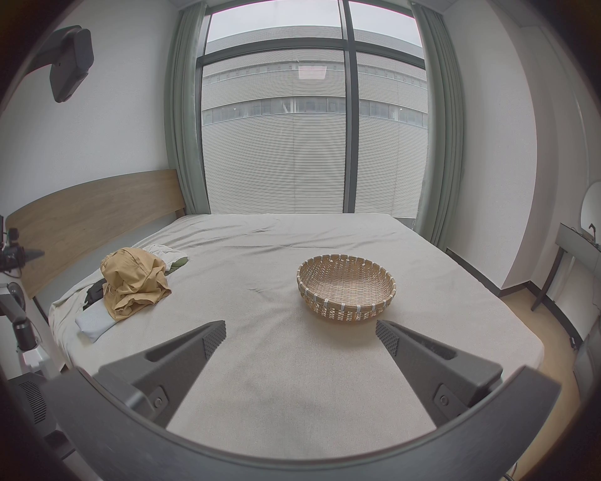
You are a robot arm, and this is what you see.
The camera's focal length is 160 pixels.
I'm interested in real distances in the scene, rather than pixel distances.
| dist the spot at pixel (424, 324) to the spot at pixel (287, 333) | 35.2 centimeters |
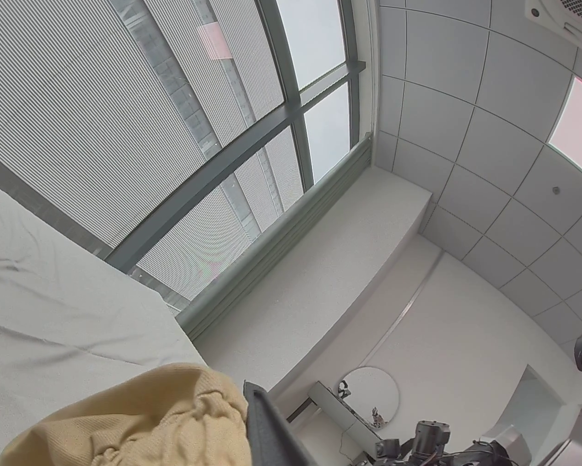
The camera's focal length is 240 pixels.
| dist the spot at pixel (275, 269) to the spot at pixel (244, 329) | 63.6 centimeters |
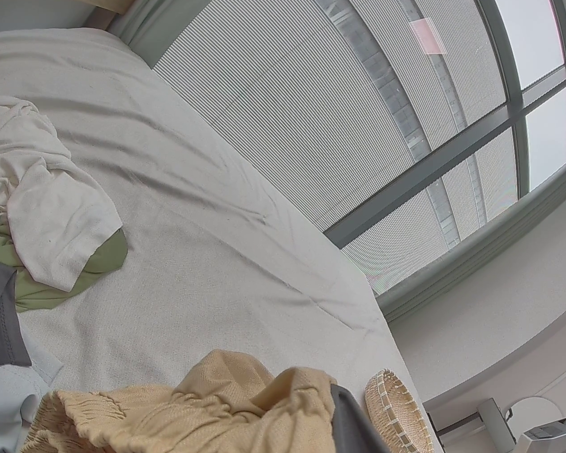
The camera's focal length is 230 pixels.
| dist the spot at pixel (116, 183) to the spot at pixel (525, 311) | 238.4 centimeters |
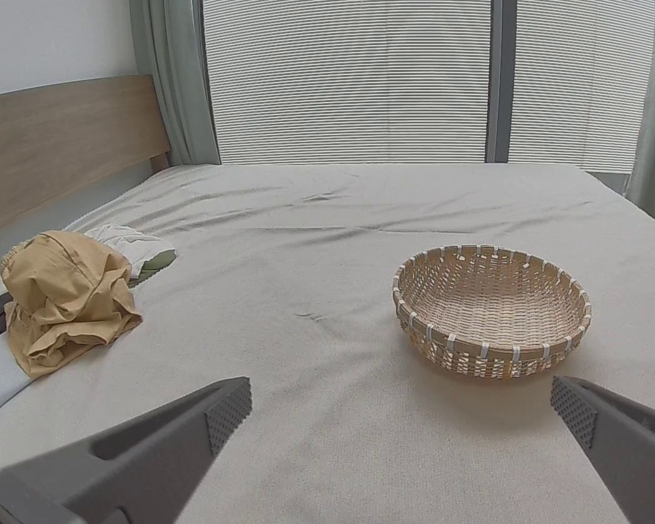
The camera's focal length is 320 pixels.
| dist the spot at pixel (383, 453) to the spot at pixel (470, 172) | 107.0 centimeters |
